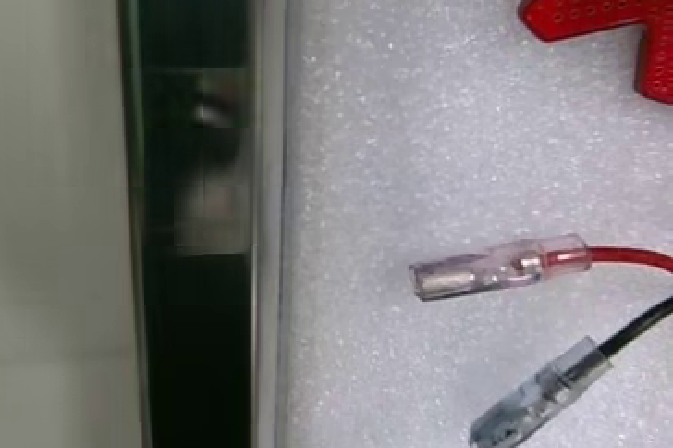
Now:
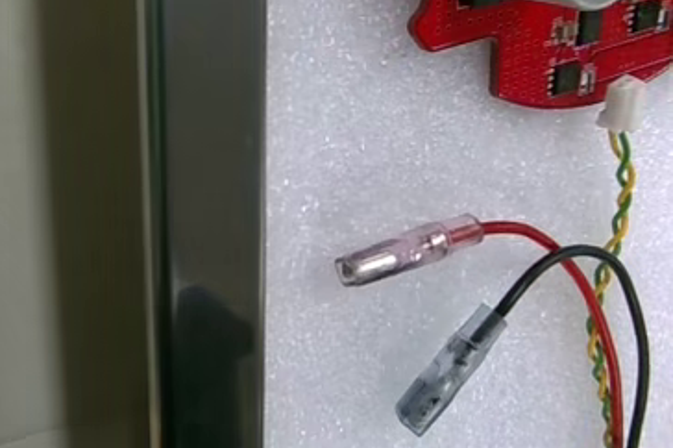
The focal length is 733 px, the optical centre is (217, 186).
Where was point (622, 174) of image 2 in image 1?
out of view
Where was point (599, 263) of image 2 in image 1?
out of view
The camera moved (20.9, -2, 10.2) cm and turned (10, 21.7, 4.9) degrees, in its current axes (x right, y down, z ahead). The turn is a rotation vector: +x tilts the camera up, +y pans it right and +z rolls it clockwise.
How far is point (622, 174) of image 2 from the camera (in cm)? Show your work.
In image 1: out of view, so can't triangulate
Depth ≈ 15.5 cm
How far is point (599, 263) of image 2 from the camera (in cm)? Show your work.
In image 1: out of view, so can't triangulate
Depth ≈ 16.0 cm
